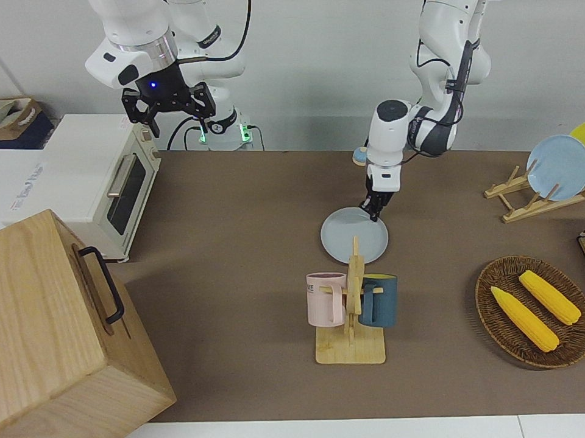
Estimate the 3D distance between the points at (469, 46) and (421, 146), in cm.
23.5
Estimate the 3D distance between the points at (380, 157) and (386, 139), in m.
0.06
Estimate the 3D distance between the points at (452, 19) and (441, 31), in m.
0.03
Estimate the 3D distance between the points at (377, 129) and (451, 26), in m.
0.27
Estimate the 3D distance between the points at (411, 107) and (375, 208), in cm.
28.5
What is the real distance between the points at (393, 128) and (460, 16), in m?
0.28
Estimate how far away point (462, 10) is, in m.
0.80
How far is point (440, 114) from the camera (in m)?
0.86
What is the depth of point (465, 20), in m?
0.82
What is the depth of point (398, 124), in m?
0.81
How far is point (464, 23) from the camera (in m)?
0.82
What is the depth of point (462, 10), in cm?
80.4
